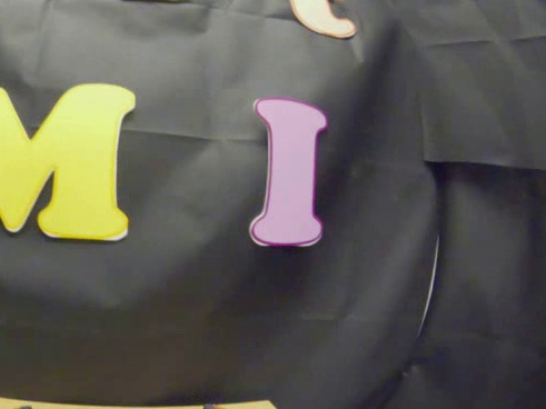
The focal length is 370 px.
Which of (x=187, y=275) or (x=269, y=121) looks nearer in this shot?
(x=187, y=275)

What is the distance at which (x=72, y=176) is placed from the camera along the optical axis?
20.08 inches

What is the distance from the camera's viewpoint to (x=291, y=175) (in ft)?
2.25

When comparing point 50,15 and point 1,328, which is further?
point 50,15

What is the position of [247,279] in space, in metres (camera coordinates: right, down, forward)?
(-0.043, 0.150, 0.630)

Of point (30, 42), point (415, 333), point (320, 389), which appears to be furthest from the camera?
point (415, 333)

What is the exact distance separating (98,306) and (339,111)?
676 mm

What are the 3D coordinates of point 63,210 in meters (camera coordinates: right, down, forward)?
(-0.326, 0.005, 0.494)

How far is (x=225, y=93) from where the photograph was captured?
0.68 meters

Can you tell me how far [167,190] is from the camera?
1.903 ft

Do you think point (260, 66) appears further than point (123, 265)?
Yes

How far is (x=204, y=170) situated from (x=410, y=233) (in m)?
0.53

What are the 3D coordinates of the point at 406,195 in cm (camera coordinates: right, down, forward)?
(33.8, -3.8, 84.2)

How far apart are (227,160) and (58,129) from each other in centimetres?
30.0

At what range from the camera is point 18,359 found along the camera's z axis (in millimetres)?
428

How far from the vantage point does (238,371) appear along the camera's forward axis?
0.63 m

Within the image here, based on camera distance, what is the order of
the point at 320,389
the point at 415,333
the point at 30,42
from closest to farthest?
the point at 30,42 < the point at 320,389 < the point at 415,333

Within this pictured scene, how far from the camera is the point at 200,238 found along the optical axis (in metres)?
0.59

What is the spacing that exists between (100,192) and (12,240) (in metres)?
0.17

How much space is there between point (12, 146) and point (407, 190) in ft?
2.78

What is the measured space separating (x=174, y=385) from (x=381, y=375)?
52.4 centimetres

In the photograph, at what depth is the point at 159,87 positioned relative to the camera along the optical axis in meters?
0.62

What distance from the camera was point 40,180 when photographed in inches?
19.06
